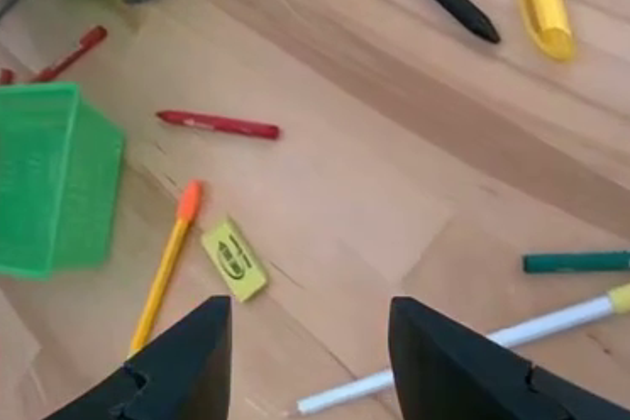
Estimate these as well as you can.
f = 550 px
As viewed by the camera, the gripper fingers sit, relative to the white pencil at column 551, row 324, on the left.
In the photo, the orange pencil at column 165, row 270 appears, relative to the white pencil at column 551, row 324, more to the left.
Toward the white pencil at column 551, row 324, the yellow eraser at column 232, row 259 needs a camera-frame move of 5 inches right, 1 inch down and 3 inches back.
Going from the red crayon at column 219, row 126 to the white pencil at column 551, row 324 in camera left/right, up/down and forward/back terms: 6 inches right, 4 inches down and 4 inches back.
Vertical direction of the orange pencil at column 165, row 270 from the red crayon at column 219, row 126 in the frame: down
